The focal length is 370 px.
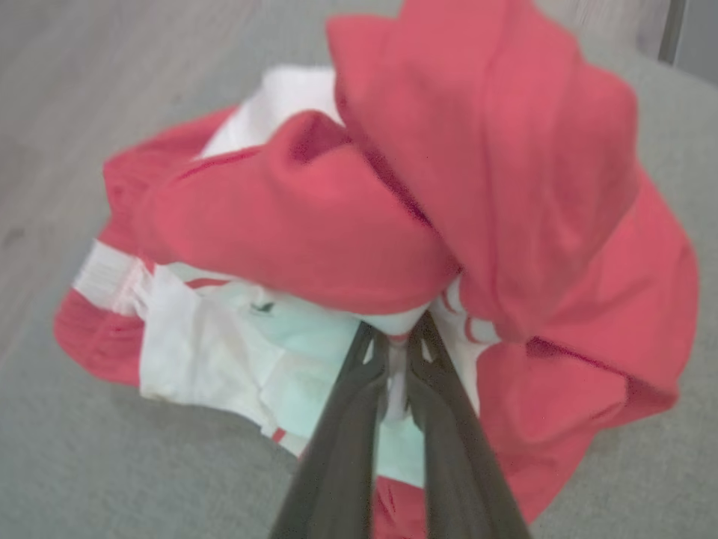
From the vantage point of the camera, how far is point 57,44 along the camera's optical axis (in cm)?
69.8

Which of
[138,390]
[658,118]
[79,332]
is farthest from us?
[658,118]

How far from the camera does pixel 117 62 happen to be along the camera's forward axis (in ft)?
2.246

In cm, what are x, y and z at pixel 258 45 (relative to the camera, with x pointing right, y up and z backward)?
(-6.0, 13.4, -22.9)

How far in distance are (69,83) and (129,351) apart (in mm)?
759

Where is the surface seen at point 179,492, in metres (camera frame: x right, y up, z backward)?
(-0.079, -0.098, -0.162)

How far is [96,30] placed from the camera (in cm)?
70.5

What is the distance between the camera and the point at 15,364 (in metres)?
0.190

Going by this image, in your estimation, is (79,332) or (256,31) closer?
(79,332)

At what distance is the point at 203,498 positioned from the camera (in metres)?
0.161

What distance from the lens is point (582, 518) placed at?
0.145m

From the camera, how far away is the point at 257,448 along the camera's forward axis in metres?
0.163

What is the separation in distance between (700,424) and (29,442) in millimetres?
319

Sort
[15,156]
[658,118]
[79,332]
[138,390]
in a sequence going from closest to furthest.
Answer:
[79,332], [138,390], [658,118], [15,156]

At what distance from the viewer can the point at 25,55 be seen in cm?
69.3

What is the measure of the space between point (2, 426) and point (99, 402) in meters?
0.053

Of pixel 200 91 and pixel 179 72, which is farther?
pixel 179 72

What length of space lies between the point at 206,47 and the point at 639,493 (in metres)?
0.841

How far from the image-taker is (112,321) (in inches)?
5.66

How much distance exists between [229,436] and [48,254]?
1.977 ft

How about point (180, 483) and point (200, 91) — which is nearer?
point (180, 483)

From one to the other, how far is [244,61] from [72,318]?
0.547 feet

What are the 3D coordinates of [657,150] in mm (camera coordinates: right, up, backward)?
(175, 71, -198)
